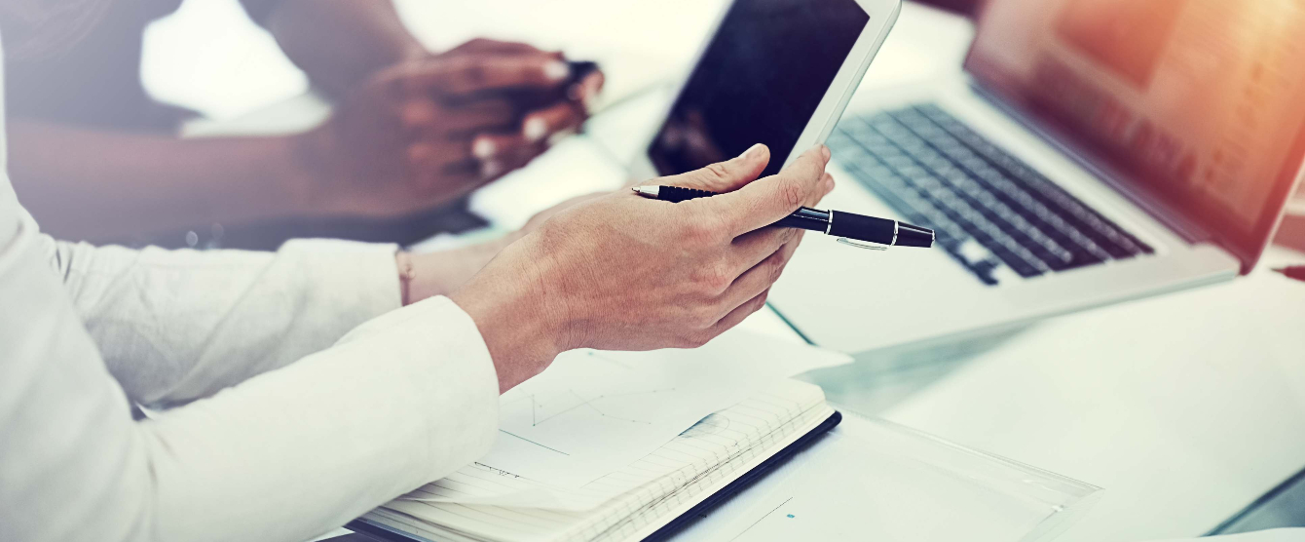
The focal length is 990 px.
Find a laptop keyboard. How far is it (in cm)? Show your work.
Position in the image: (976, 196)
Edge pixels: (836, 128), (1154, 251)
Size in pixels = √((1154 - 836)² + (251 - 128)²) = 341 px
Physical size ≈ 21.3 cm
Distance = focal length × physical size / size in pixels = 990 × 21.3 / 341 = 61.8 cm
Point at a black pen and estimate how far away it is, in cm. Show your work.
Position in the image: (822, 221)
Edge pixels: (634, 187), (932, 242)
Size in pixels = √((932 - 634)² + (242 - 187)²) = 303 px
Physical size ≈ 12.8 cm
Distance = focal length × physical size / size in pixels = 990 × 12.8 / 303 = 41.8 cm
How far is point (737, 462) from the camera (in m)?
0.392
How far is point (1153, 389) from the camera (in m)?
0.488
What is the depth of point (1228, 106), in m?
0.584
